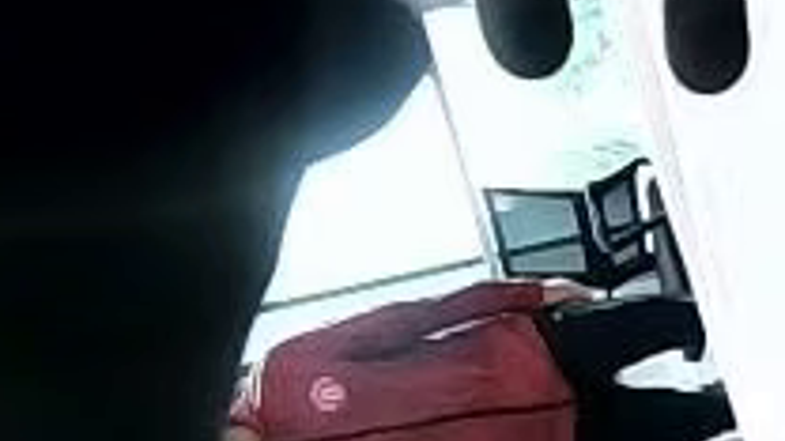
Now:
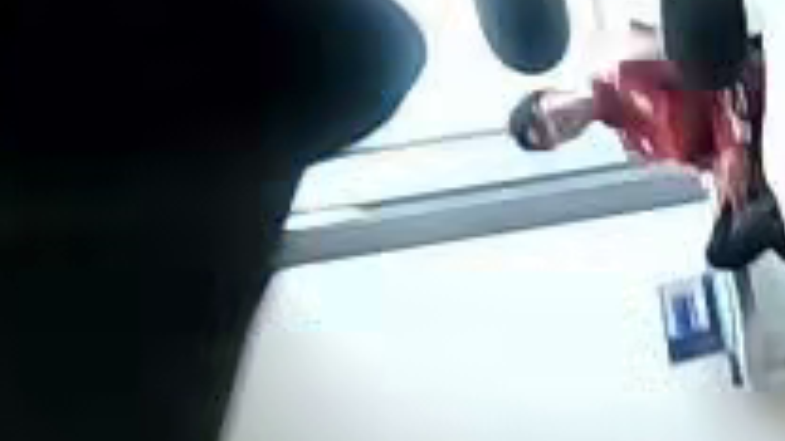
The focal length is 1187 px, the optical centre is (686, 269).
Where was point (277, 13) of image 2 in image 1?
on the gripper
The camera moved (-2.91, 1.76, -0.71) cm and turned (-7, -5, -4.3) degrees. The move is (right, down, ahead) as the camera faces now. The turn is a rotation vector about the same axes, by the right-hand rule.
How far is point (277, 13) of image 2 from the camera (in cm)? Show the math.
In image 1: it moves with the camera, so can't triangulate
Depth ~ 6.3 cm
